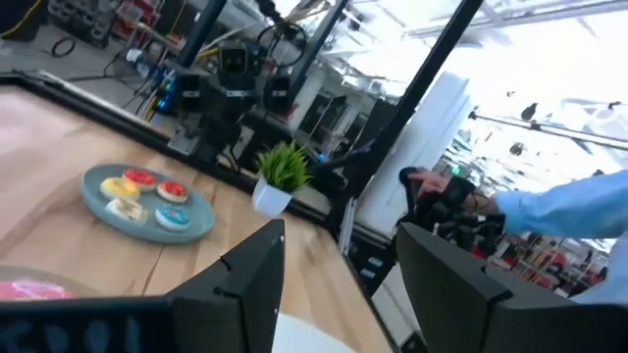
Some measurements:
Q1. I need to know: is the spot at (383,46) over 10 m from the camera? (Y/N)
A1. N

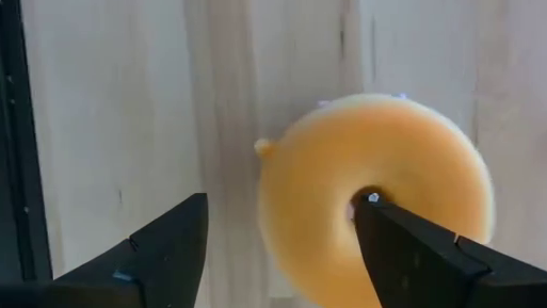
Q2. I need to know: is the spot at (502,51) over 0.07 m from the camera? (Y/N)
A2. Y

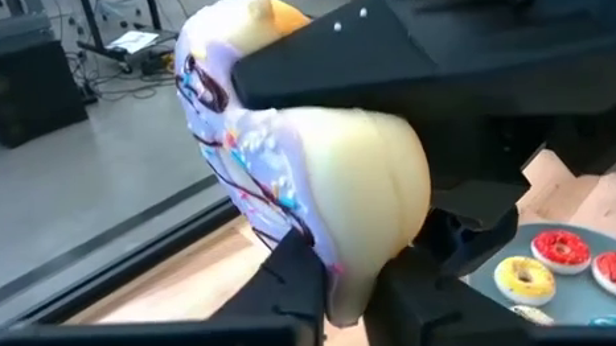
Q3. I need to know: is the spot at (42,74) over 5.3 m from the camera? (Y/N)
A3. N

